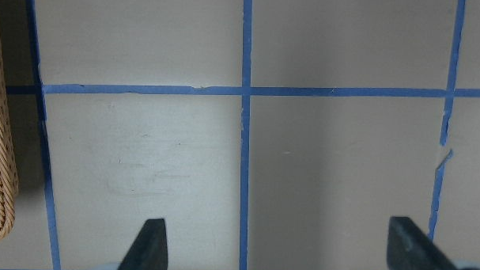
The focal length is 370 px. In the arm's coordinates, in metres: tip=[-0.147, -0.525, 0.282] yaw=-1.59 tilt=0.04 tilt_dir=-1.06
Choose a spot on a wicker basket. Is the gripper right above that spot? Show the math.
Wicker basket: pixel (3, 169)
Spot straight below the gripper: (257, 124)
Offset right in the picture ≈ -0.263 m
Offset up in the picture ≈ -0.032 m
Picture right, in the arm's axes = (cos(yaw), sin(yaw)) = (cos(-1.59), sin(-1.59)) = (-0.019, -1.000)
Picture up, in the arm's axes = (-sin(yaw), cos(yaw)) = (1.000, -0.019)
Move = offset right · picture right + offset up · picture up = -0.263 · (-0.019, -1.000) + (-0.032) · (1.000, -0.019) = (-0.027, 0.264) m
New position = tip + move = (-0.147, -0.525) + (-0.027, 0.264) = (-0.174, -0.261) m
Distance to move = √((-0.027)² + 0.264²) = 0.265 m
Lined up (within 0.02 m)? 0.265 ≥ 0.02, so no
